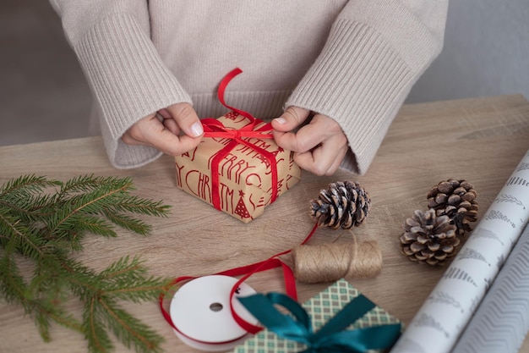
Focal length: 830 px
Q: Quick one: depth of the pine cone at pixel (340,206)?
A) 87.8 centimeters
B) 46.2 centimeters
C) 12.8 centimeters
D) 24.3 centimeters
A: A
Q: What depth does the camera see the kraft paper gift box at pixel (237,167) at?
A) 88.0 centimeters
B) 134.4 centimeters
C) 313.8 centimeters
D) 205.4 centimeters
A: A
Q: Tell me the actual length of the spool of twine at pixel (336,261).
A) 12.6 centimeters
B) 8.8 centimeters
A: B
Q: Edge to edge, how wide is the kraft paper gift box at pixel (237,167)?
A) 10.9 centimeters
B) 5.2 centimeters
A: A
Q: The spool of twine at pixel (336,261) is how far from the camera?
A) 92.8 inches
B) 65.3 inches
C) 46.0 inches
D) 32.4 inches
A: D
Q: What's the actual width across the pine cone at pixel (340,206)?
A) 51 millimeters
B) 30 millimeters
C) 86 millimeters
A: A
